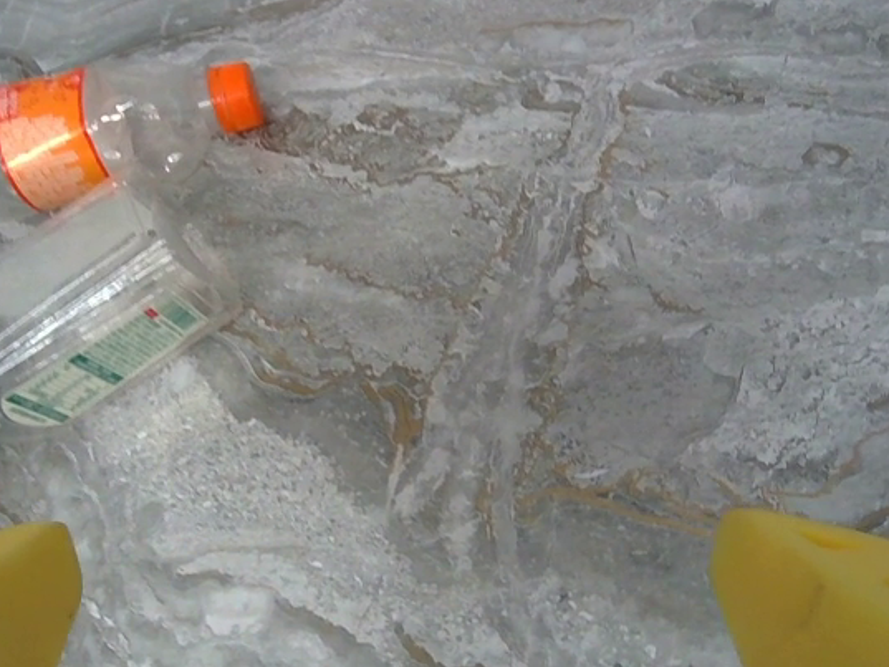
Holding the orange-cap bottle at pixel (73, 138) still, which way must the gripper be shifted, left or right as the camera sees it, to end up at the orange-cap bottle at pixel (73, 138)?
left
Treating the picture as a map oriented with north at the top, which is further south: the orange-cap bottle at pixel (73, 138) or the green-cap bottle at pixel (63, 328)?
the green-cap bottle
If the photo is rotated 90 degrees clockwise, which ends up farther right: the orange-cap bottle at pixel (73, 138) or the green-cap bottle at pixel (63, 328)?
the orange-cap bottle
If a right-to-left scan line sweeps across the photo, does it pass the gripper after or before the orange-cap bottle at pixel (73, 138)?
before
